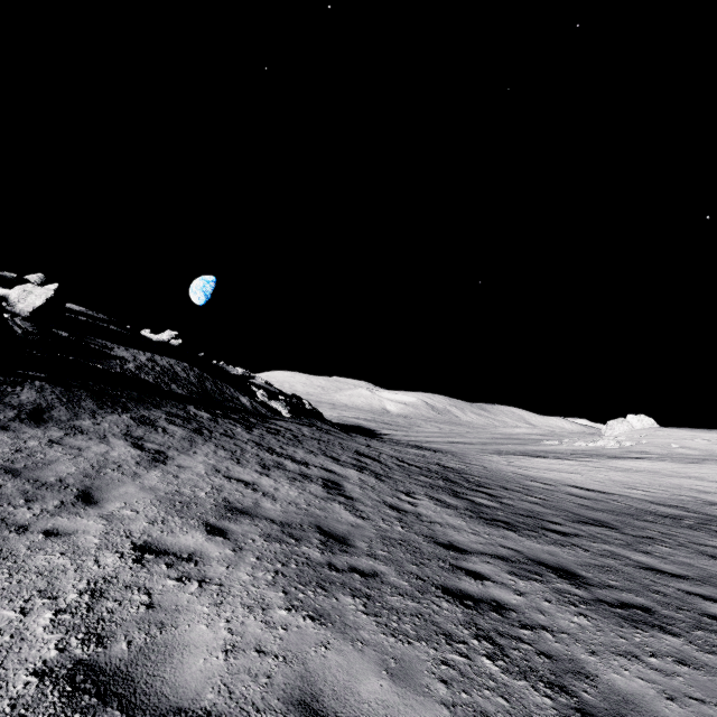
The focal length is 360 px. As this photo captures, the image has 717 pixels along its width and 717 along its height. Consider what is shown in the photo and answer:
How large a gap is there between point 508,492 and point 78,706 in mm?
13994

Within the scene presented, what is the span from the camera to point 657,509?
1402 cm

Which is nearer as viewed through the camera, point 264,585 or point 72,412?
point 264,585

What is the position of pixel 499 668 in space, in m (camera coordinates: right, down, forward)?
(1.35, 2.98, 3.45)

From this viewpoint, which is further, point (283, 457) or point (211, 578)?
point (283, 457)

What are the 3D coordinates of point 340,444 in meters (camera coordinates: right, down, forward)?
(-1.02, 4.74, 19.81)

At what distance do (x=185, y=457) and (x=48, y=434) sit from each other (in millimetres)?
3225

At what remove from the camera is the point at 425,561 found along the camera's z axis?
5.91 m

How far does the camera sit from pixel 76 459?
7.66 metres

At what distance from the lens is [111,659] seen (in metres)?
2.84

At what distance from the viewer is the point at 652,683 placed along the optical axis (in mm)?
3562

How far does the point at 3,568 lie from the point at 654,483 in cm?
2654

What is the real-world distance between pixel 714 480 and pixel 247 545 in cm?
2803

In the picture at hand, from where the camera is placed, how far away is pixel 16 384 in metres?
11.8

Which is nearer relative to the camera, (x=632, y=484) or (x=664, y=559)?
(x=664, y=559)

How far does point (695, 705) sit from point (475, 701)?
7.34 feet

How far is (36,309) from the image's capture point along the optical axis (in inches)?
888

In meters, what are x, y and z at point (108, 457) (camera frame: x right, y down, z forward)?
(-5.74, 2.27, 8.22)

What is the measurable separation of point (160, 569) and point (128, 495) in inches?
112

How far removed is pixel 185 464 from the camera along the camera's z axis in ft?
29.7

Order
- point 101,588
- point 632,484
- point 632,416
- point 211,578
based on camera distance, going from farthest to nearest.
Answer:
point 632,416
point 632,484
point 211,578
point 101,588

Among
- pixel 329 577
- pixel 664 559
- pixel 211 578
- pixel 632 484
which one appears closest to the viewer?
pixel 211 578

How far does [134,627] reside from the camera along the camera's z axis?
126 inches
